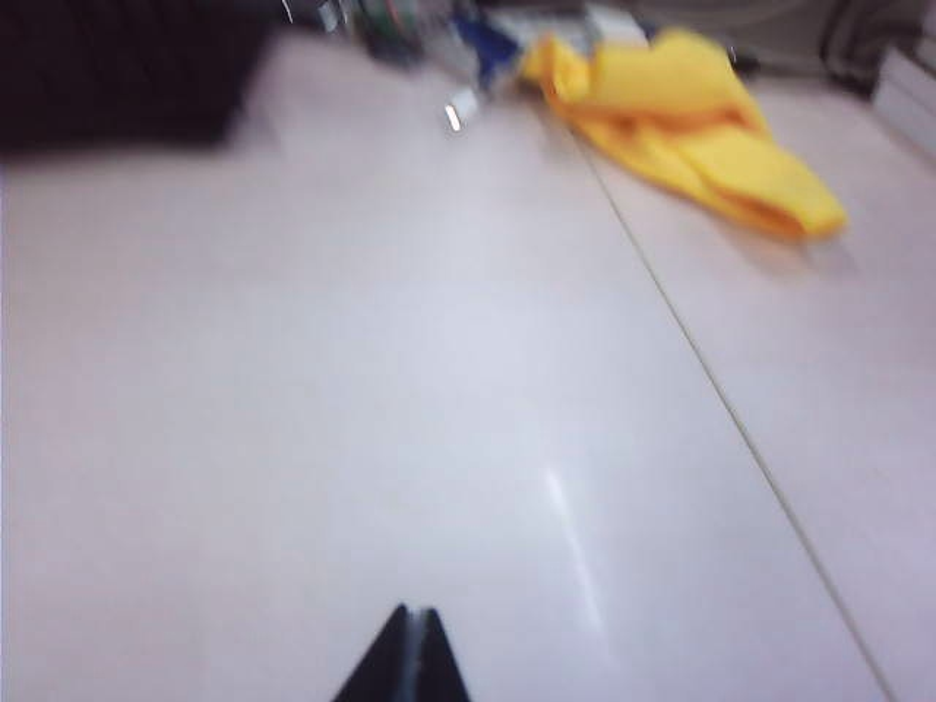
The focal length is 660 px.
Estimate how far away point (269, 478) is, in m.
0.24
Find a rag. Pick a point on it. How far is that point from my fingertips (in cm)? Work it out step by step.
Where the fingertips would meet: pixel (415, 618), depth ≈ 9.5 cm
Rag: pixel (688, 130), depth ≈ 45.3 cm
Ahead = object depth - fingertip depth = 45.3 - 9.5 = 35.8 cm
Right of the fingertips ≈ 15.0 cm
Down from the fingertips ≈ -18.9 cm
Straight-line distance = sqrt(ahead^2 + right^2 + down^2) = sqrt(35.8^2 + 15.0^2 + (-18.9)^2) = 43.2 cm
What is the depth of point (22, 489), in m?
0.22
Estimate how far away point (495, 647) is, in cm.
20.9
